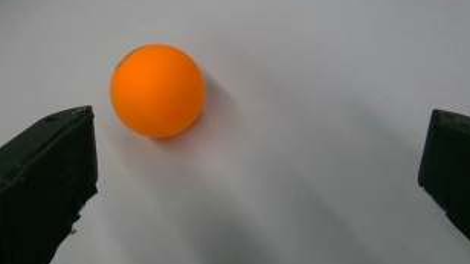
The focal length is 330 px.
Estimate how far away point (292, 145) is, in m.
0.143
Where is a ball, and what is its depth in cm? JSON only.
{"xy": [157, 90], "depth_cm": 12.7}
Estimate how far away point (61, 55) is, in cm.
18.7
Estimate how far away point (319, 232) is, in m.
0.123
